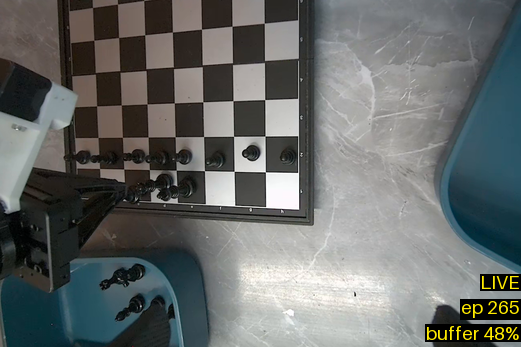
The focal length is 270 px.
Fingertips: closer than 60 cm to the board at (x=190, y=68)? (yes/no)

yes

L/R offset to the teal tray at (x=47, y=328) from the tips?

33 cm to the left to line up with the teal tray at (x=47, y=328).

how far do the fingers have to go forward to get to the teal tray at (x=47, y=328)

17 cm ahead.

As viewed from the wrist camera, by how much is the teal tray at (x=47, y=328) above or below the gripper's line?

Offset is 25 cm down.

